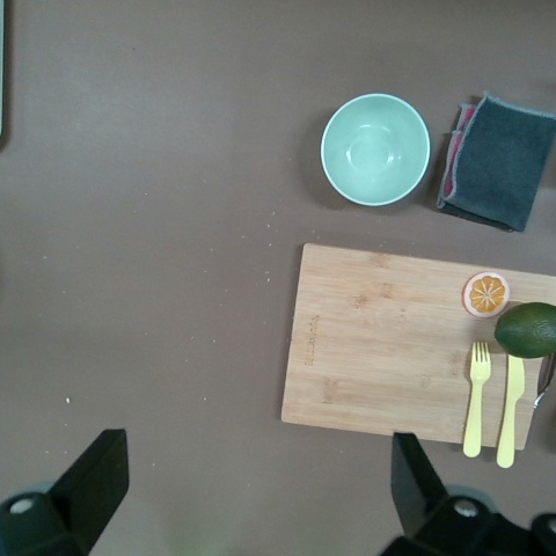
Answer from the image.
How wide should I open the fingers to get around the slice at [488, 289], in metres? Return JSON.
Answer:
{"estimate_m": 0.056}
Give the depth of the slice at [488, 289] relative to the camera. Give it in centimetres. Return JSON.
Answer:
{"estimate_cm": 55.2}
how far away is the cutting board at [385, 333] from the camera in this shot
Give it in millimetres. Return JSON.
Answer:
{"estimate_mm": 569}
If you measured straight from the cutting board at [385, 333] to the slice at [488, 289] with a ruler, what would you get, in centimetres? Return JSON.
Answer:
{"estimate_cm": 13.8}
